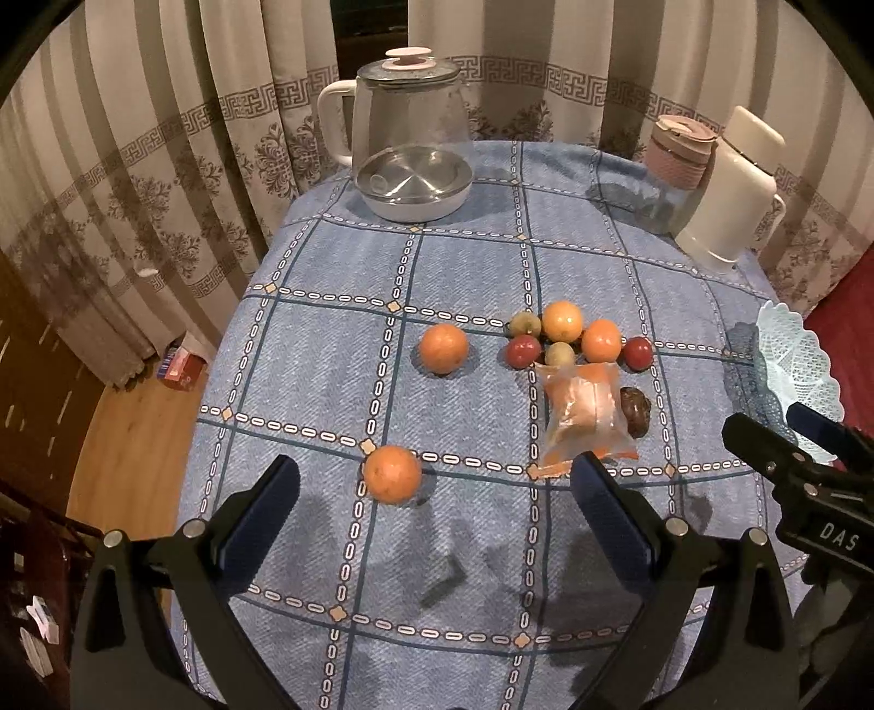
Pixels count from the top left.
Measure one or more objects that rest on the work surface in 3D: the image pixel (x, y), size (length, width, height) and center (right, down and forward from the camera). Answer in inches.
orange fruit: [391, 474]; [1.5, 1.4, 1.0]; [-1.2, 3.2, 8.5] in
orange snack packet: [586, 414]; [3.2, 3.1, 1.6]; [4.3, 1.9, 9.0] in
orange fruit: [443, 348]; [1.4, 1.2, 1.1]; [0.2, -0.1, 10.4] in
red cherry tomato: [637, 353]; [1.1, 1.0, 0.8]; [7.1, 0.0, 10.6] in
red cherry tomato: [523, 350]; [1.0, 0.9, 0.7]; [2.8, -0.1, 10.7] in
orange fruit: [562, 321]; [1.3, 1.3, 1.1]; [4.2, -1.0, 11.0] in

